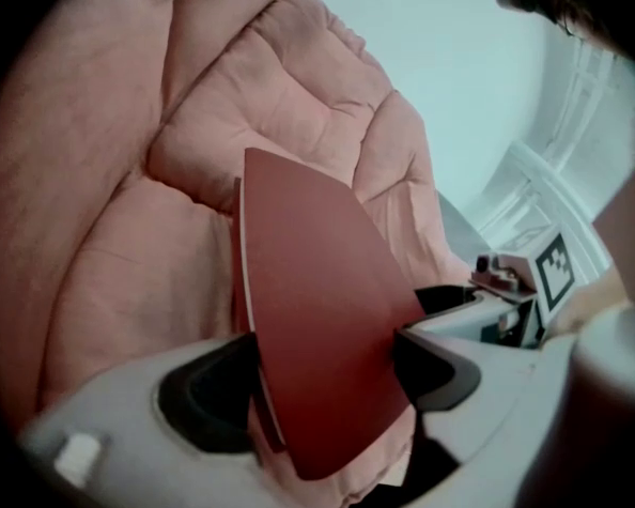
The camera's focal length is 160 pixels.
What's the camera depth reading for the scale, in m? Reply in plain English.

I can't spot any scale.

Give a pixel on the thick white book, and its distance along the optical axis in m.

I can't find the thick white book in this picture.

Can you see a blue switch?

no

